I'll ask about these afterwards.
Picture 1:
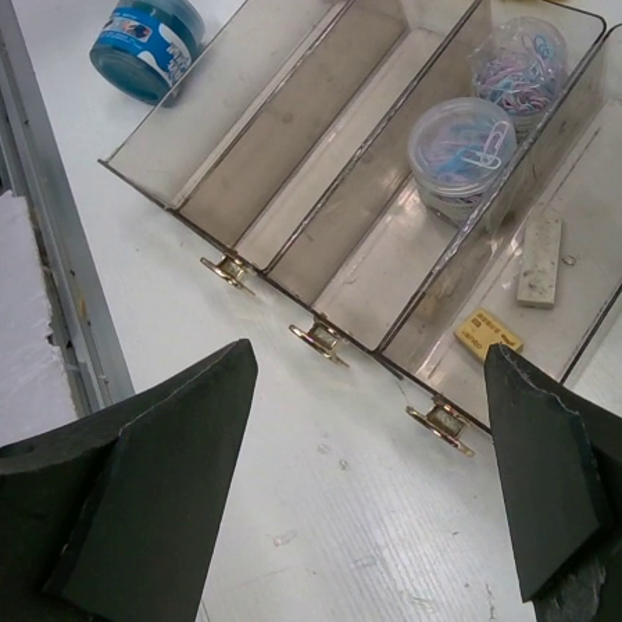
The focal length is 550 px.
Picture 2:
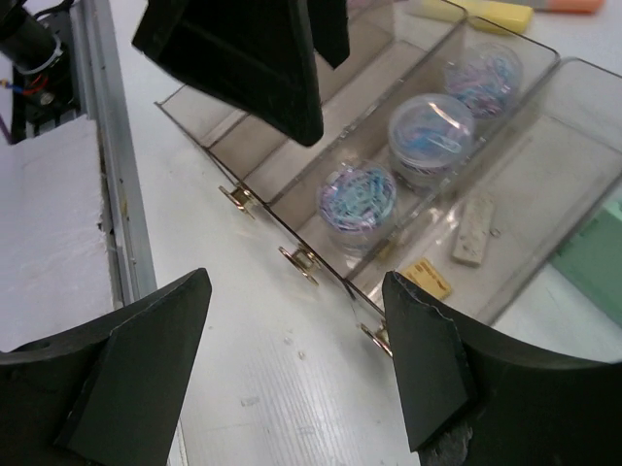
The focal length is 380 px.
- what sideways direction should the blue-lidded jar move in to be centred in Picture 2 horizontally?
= left
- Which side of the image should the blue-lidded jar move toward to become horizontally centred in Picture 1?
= right
